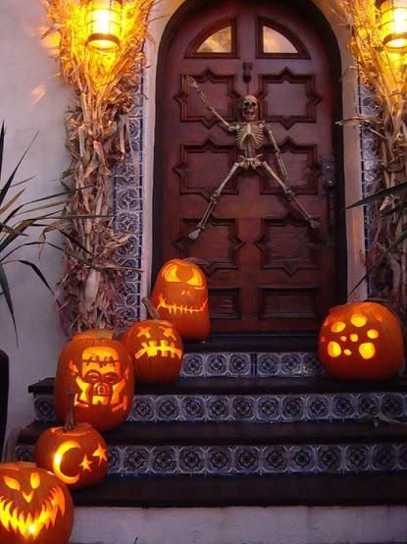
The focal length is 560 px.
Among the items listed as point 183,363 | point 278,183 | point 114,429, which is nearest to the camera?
point 114,429

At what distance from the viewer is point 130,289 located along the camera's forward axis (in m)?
3.29

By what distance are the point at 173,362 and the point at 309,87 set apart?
2.19 m

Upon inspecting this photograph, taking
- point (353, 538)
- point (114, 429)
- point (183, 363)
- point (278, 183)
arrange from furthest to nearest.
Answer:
point (278, 183) → point (183, 363) → point (114, 429) → point (353, 538)

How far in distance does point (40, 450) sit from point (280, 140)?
252 cm

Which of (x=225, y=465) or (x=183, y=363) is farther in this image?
(x=183, y=363)

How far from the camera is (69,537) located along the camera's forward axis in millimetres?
1898

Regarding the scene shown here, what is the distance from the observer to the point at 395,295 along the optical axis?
3.04 metres

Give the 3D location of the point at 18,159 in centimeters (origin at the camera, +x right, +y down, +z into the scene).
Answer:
(-114, -69, 343)

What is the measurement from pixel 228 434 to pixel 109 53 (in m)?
2.27

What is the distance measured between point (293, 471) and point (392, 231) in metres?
1.48

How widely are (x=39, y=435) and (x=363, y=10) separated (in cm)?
298

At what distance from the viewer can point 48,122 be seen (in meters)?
3.44

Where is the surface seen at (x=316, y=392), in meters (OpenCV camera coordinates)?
(0.53, 0.56, 2.61)

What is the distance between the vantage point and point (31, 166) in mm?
3411

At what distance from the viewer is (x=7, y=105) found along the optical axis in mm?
3457

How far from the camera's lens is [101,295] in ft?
10.1

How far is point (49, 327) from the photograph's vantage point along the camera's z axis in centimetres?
331

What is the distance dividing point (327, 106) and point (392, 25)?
0.71m

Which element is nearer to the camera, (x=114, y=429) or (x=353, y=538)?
(x=353, y=538)

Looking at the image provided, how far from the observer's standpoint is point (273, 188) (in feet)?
12.2

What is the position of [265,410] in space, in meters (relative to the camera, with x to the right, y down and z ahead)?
(0.29, 0.65, 2.60)
